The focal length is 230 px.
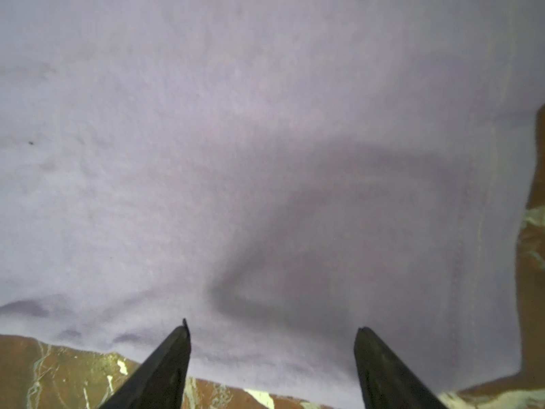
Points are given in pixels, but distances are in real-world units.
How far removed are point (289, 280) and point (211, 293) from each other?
3.8cm

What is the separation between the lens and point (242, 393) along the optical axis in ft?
0.39

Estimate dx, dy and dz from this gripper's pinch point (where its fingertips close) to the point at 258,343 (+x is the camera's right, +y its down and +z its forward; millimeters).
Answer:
(-5, 13, 19)

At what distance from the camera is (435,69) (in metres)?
0.09

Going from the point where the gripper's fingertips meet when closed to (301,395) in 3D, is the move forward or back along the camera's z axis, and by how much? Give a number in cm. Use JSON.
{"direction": "forward", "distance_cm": 2.1}

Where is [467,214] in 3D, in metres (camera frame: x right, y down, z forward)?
(0.077, 0.004, 0.092)

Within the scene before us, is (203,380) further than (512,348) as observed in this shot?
Yes

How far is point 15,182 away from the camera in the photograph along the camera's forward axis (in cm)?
11.1

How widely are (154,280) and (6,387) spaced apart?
130 millimetres

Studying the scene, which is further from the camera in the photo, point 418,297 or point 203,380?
point 203,380

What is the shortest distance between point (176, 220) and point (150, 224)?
0.01 meters

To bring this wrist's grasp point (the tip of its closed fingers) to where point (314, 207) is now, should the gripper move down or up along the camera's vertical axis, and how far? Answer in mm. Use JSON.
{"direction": "up", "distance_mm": 49}

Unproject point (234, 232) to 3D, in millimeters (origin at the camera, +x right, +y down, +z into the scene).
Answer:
(-18, 12, 104)

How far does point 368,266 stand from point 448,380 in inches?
2.46

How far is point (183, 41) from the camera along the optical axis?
0.09 metres

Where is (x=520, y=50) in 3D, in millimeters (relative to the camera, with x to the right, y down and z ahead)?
(86, -50, 81)

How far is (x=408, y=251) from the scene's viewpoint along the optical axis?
9.7 centimetres

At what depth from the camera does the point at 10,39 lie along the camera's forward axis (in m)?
0.10

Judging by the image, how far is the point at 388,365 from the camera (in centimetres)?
7.1

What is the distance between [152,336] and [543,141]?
18.6cm

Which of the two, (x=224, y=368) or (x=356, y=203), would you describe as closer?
(x=356, y=203)

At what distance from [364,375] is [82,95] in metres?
0.16

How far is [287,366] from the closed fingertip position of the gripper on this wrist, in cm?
3.2

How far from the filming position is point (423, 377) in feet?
0.35

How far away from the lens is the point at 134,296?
116mm
